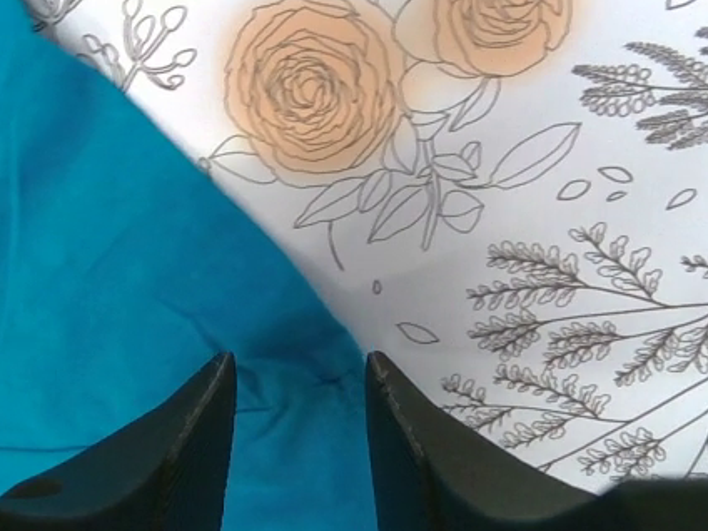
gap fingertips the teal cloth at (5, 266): 8cm
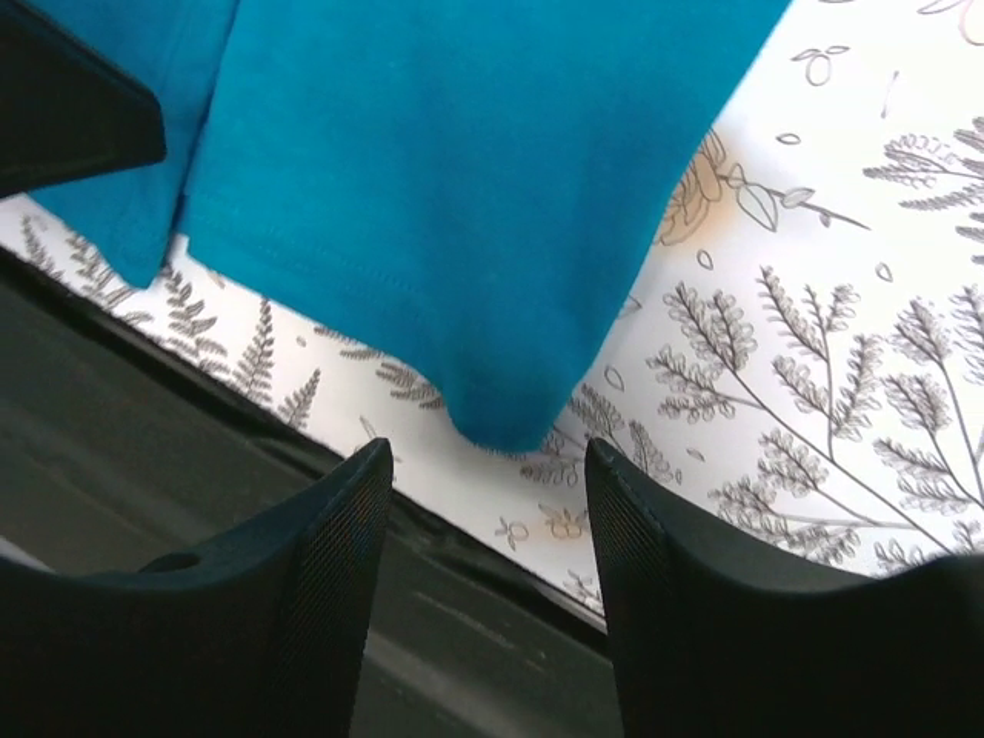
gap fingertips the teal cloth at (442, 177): 7cm
